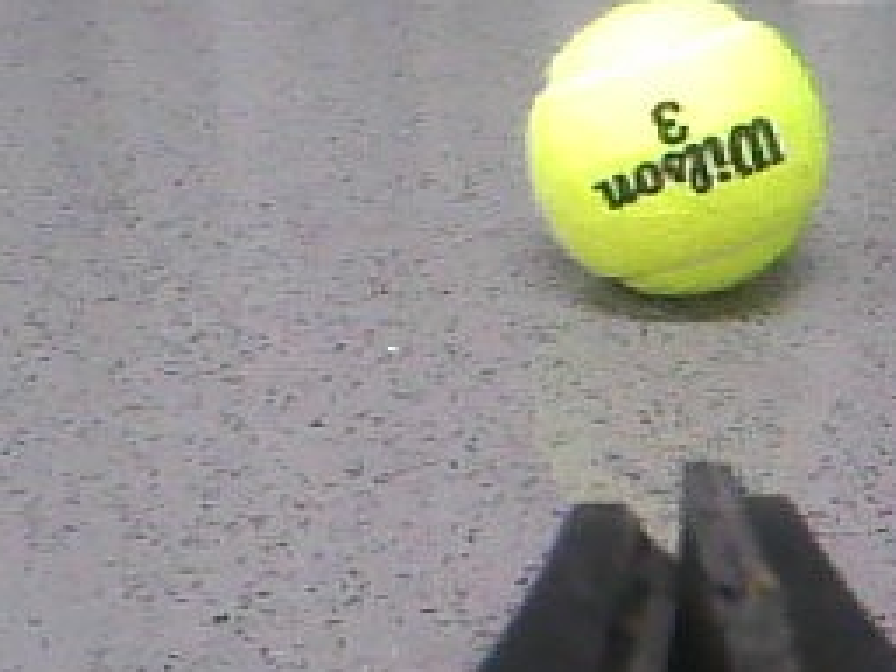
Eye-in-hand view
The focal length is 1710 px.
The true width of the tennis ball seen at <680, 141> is 2.6 inches.
